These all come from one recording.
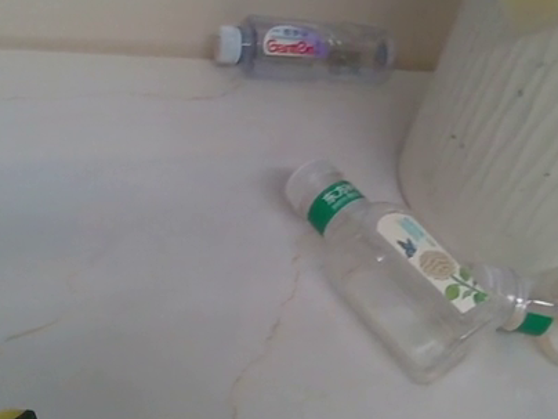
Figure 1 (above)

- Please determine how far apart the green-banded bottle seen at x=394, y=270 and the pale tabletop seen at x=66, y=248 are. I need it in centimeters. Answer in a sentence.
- The vector from the green-banded bottle seen at x=394, y=270 to the pale tabletop seen at x=66, y=248 has a length of 19.6 centimeters.
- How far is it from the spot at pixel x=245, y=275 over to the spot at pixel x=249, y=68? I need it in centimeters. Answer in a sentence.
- The vector from the spot at pixel x=245, y=275 to the spot at pixel x=249, y=68 has a length of 24.0 centimeters.
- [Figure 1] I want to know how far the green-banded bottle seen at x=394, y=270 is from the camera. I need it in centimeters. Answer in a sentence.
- The camera is separated from the green-banded bottle seen at x=394, y=270 by 31.5 centimeters.
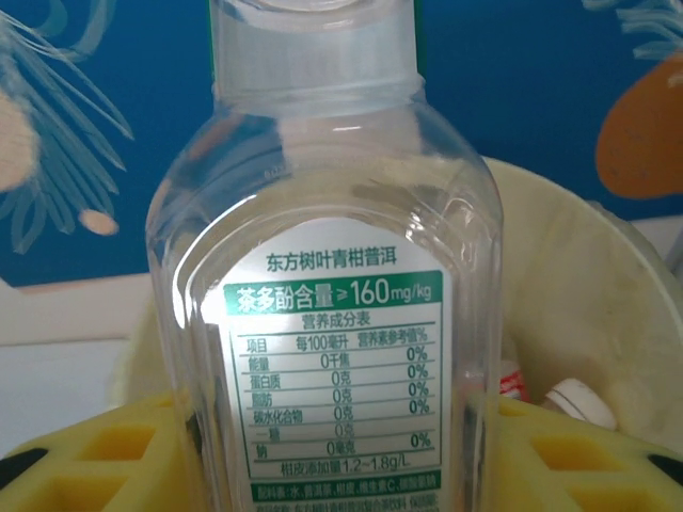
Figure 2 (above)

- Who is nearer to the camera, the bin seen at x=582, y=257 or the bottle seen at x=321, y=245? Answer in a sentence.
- Of the two, the bin seen at x=582, y=257 and the bottle seen at x=321, y=245, the one nearest the camera is the bottle.
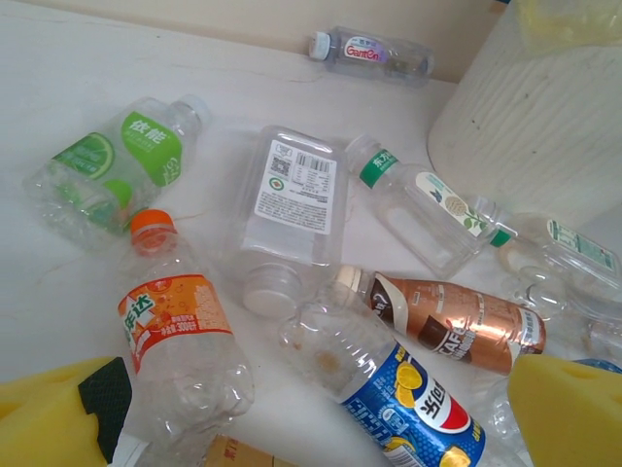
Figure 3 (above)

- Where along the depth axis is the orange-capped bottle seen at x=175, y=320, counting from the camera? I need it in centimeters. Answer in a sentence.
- The depth of the orange-capped bottle seen at x=175, y=320 is 21.1 centimeters.
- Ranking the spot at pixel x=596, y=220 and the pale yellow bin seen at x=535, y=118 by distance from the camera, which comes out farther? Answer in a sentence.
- Between the spot at pixel x=596, y=220 and the pale yellow bin seen at x=535, y=118, the one lying at greater depth is the spot at pixel x=596, y=220.
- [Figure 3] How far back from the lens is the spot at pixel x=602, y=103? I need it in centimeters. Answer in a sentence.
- The distance between the lens and the spot at pixel x=602, y=103 is 30.8 centimeters.
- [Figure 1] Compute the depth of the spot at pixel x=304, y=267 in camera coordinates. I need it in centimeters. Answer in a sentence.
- As far as I can tell, the spot at pixel x=304, y=267 is 36.7 centimeters from the camera.
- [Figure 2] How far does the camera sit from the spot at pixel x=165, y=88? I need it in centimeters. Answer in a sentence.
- From where the picture was taken, the spot at pixel x=165, y=88 is about 33.7 centimeters away.
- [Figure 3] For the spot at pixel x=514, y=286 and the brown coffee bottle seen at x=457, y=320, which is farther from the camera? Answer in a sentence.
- Between the spot at pixel x=514, y=286 and the brown coffee bottle seen at x=457, y=320, the object deeper in the scene is the spot at pixel x=514, y=286.
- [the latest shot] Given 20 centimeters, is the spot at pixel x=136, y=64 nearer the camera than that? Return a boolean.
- False
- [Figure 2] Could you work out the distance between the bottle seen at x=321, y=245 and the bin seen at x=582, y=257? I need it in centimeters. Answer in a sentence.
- The bottle seen at x=321, y=245 and the bin seen at x=582, y=257 are 23.7 centimeters apart.
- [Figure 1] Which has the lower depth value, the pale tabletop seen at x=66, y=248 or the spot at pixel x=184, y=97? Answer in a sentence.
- Of the pale tabletop seen at x=66, y=248 and the spot at pixel x=184, y=97, the shallower in depth is the pale tabletop seen at x=66, y=248.
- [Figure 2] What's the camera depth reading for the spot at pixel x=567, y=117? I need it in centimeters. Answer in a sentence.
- As far as I can tell, the spot at pixel x=567, y=117 is 34.2 centimeters from the camera.
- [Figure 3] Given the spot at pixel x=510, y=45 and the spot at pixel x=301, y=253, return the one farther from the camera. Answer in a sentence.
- Of the spot at pixel x=510, y=45 and the spot at pixel x=301, y=253, the one farther from the camera is the spot at pixel x=510, y=45.
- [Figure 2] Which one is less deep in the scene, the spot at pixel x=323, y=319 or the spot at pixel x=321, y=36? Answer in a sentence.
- Of the spot at pixel x=323, y=319 and the spot at pixel x=321, y=36, the one in front from the camera's view is the spot at pixel x=323, y=319.
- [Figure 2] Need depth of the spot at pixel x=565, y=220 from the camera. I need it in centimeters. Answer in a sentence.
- The z-distance from the camera to the spot at pixel x=565, y=220 is 24.2 centimeters.
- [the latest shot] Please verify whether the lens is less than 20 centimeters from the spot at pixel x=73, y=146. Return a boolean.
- False
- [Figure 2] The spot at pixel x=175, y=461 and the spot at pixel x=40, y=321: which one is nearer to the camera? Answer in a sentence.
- Of the spot at pixel x=175, y=461 and the spot at pixel x=40, y=321, nearest the camera position is the spot at pixel x=175, y=461.
